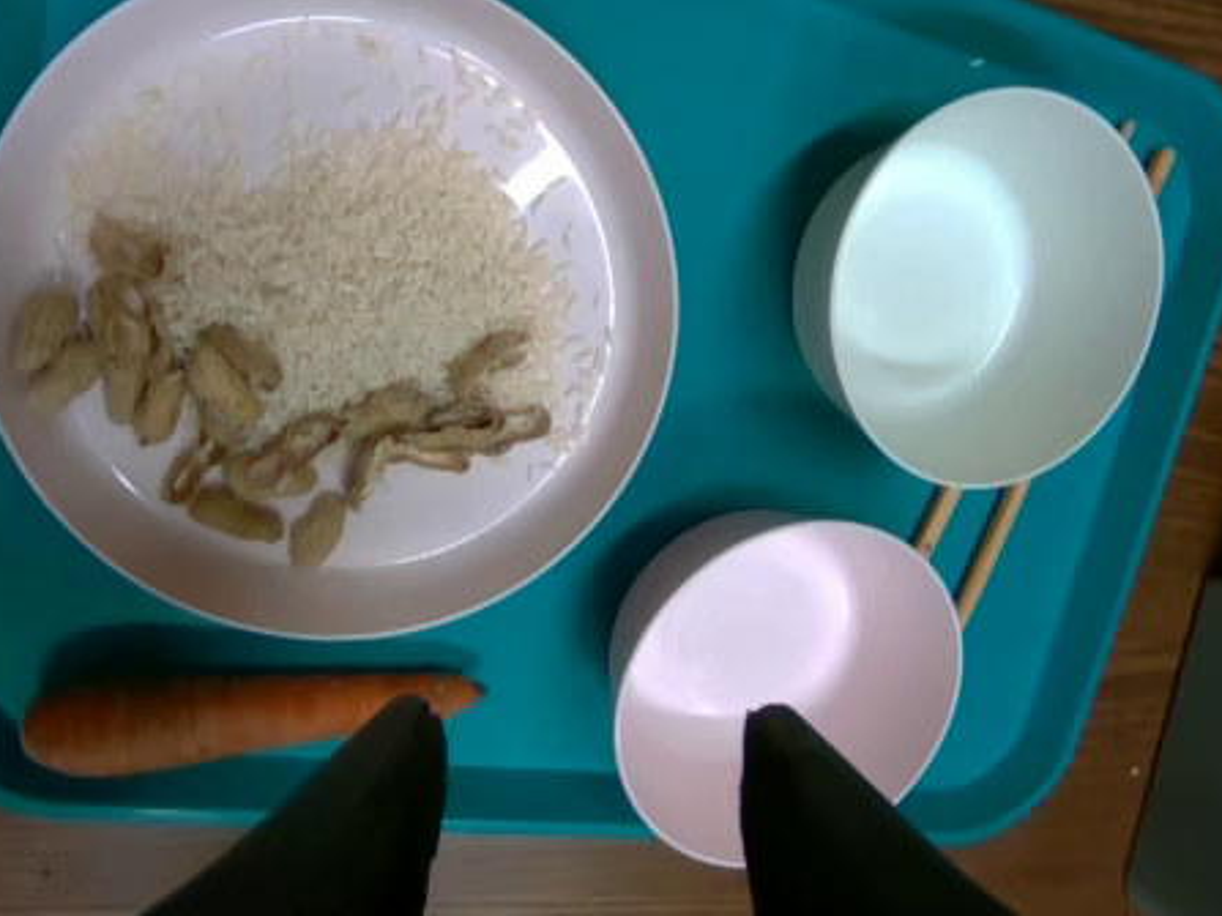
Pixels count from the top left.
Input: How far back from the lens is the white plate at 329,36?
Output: ~236 millimetres.
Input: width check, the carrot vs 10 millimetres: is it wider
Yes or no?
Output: Yes.
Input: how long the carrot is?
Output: ~120 millimetres.
